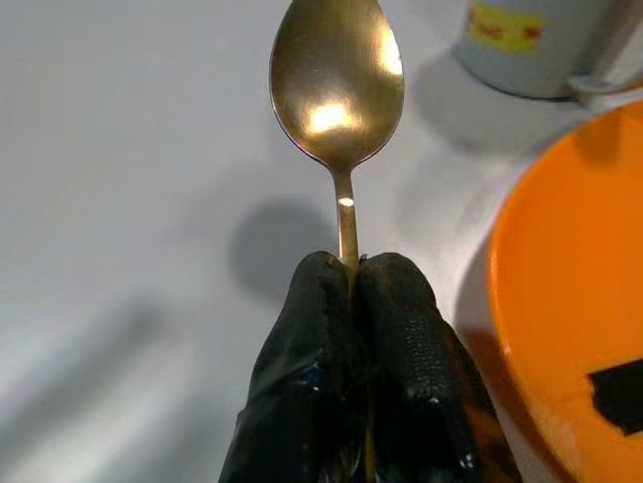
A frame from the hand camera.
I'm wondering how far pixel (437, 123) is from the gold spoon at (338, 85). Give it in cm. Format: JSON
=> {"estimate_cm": 8.7}
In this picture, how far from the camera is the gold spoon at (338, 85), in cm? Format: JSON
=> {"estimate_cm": 11.4}
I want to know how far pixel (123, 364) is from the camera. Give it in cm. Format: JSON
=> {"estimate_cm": 13.6}
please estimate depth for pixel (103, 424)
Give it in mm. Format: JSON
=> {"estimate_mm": 127}
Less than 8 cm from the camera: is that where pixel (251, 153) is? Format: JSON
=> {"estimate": false}
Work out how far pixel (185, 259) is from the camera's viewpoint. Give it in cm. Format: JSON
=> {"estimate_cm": 15.5}
